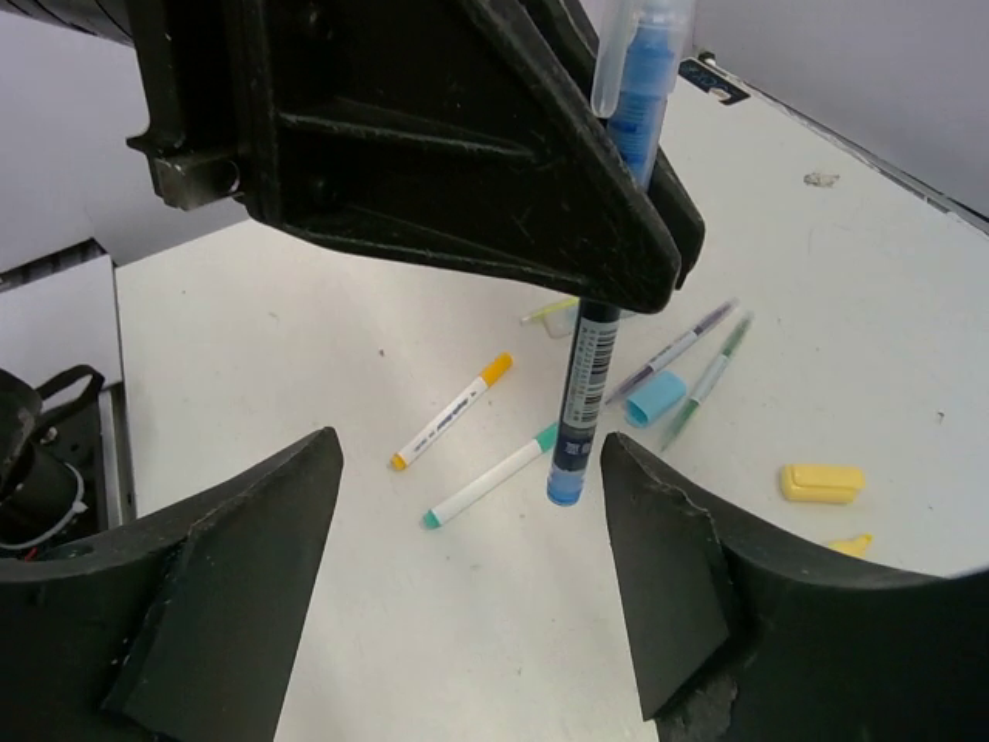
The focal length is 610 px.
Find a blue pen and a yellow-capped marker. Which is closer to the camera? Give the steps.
Blue pen: pixel (643, 34), depth ~ 9.9 cm
Yellow-capped marker: pixel (441, 424), depth ~ 44.6 cm
Comparison: 9.9 < 44.6
Answer: blue pen
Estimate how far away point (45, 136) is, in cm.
54.5
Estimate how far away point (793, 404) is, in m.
0.426
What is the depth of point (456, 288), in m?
0.536
